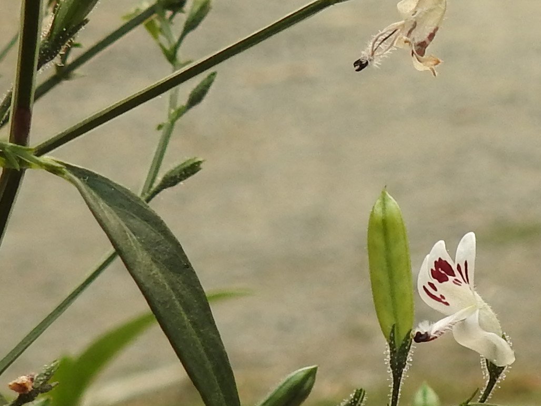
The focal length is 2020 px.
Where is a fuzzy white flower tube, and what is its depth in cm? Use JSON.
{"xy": [460, 304], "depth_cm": 17.8}
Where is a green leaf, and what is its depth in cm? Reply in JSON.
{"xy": [168, 296], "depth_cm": 16.3}
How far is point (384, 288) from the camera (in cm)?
18.5
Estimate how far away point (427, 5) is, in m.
0.185
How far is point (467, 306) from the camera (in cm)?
17.8
